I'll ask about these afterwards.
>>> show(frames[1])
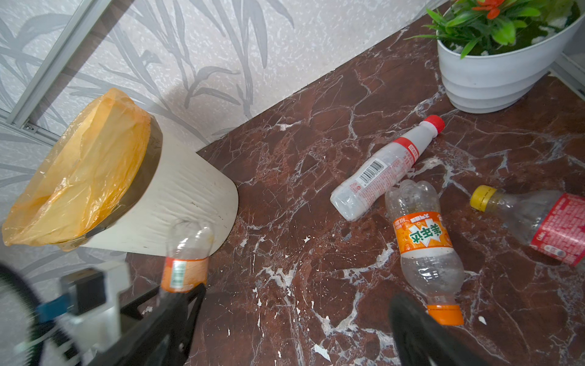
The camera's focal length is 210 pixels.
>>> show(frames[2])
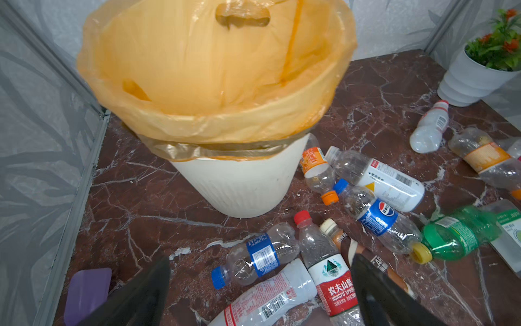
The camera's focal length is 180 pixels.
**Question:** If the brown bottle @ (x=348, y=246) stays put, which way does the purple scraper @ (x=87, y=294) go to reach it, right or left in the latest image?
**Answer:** right

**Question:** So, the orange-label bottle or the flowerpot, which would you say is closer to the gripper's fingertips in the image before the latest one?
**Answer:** the orange-label bottle

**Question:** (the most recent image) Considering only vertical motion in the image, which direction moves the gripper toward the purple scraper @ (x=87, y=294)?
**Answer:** down

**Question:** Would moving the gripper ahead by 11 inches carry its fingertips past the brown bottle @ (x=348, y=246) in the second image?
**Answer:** yes

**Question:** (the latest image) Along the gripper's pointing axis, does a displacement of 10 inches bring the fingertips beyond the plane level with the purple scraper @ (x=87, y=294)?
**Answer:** yes

